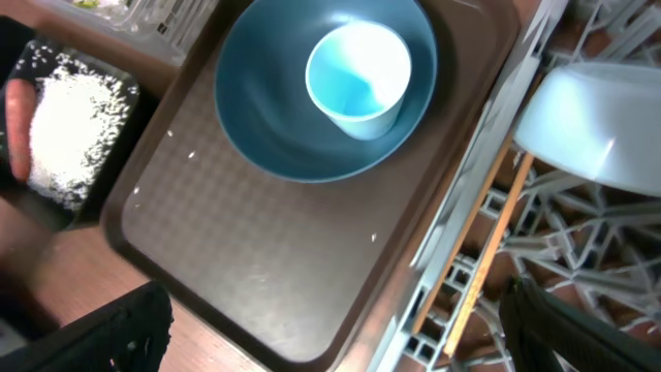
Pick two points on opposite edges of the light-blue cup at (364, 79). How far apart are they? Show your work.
Physical size ≈ 7.6 cm
Edges: (308, 60), (403, 93)
Size in the image = √((403 − 308)² + (93 − 60)²) = 101 px
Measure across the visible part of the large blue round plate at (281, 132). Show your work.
Physical size ≈ 19.6 cm
Edges: (215, 91), (432, 91)
Size in the image = 432 − 215 = 217 px
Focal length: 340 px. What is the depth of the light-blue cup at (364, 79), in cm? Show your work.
Depth = focal length × physical size ÷ size in the image = 340 × 7.6 ÷ 101 = 25.6 cm
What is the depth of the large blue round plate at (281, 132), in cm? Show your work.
Depth = focal length × physical size ÷ size in the image = 340 × 19.6 ÷ 217 = 30.7 cm
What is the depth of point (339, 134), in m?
0.33
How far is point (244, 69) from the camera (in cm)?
33.8
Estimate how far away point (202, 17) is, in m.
0.37
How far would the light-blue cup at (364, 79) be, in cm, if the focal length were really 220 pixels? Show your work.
Depth = focal length × physical size ÷ size in the image = 220 × 7.6 ÷ 101 = 16.6 cm
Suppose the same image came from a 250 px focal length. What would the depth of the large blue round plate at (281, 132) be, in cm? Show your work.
Depth = focal length × physical size ÷ size in the image = 250 × 19.6 ÷ 217 = 22.6 cm
